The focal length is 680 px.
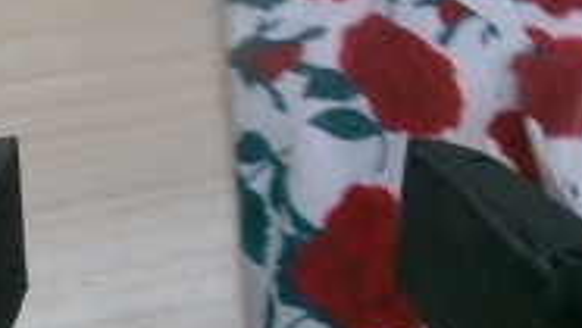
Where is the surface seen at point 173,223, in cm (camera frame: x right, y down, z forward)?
(-2.9, 1.4, 16.3)

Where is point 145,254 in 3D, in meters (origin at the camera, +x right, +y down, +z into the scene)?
(-0.035, 0.022, 0.160)

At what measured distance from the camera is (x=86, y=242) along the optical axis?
0.523 feet

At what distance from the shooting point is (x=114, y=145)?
0.169 m

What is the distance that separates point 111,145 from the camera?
16.9cm

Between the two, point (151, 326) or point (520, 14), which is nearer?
point (151, 326)

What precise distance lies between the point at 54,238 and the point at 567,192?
0.395 feet

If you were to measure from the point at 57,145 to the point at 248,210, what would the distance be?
52 millimetres

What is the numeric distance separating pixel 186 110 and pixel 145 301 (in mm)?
50

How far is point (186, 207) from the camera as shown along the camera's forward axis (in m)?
0.165

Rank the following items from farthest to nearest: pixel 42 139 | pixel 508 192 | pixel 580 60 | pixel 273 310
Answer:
pixel 580 60 > pixel 42 139 > pixel 273 310 > pixel 508 192

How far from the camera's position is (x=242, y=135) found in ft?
0.539

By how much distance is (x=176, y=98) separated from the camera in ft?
0.578

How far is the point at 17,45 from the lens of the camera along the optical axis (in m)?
0.178

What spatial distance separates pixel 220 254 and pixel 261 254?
12 mm

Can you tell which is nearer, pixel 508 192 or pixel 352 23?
pixel 508 192

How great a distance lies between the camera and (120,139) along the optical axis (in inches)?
6.71

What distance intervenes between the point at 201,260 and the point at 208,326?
0.015m

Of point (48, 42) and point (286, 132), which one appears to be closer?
point (286, 132)

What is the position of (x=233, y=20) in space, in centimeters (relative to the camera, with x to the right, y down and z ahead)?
(-1.5, -3.6, 17.2)

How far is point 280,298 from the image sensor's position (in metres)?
0.148

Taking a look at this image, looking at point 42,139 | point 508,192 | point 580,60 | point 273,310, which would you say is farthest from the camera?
point 580,60
